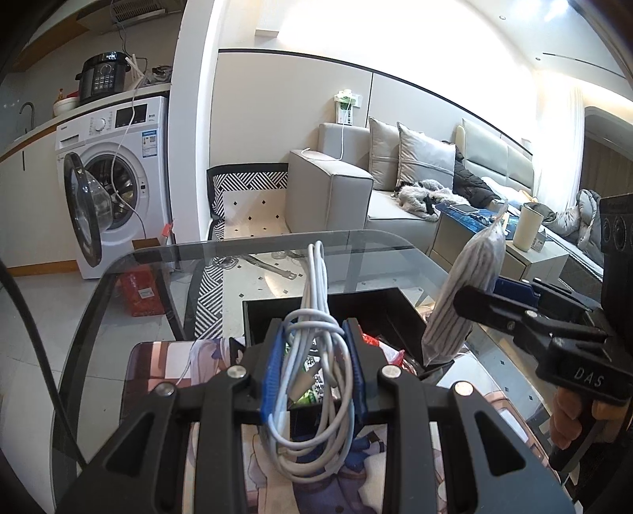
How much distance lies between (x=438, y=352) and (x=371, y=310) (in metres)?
0.131

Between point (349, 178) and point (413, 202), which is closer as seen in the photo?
point (349, 178)

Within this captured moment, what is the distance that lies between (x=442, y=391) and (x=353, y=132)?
1.601m

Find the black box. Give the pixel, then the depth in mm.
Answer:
[379, 312], 284 mm

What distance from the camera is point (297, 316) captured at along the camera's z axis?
0.112m

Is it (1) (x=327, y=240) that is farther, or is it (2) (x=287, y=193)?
(2) (x=287, y=193)

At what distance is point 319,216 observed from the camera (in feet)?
3.329

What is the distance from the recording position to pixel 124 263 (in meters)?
0.382

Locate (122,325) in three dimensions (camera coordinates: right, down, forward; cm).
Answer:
(-27.7, 9.0, 25.9)

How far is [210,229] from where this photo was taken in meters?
1.399

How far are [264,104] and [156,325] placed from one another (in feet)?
4.787

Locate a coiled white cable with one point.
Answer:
(316, 316)

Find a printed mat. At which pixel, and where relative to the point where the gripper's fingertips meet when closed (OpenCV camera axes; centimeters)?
(178, 367), offset (-15.4, 8.4, 9.4)

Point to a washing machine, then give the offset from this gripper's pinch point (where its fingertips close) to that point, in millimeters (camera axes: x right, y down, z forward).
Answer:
(115,178), offset (-859, -400, 603)

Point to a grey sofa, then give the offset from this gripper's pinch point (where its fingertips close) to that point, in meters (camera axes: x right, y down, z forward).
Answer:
(356, 189), offset (0.160, -0.316, 0.768)

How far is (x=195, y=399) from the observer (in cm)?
6.5

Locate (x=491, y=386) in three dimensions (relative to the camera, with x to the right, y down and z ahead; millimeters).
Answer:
(236, 164, 228)

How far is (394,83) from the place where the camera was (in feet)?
4.441

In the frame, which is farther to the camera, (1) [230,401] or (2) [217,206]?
(2) [217,206]

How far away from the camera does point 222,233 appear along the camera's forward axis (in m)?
1.492

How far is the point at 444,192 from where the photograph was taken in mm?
1202

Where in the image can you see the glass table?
(166, 260)

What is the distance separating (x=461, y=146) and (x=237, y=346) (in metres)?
2.213
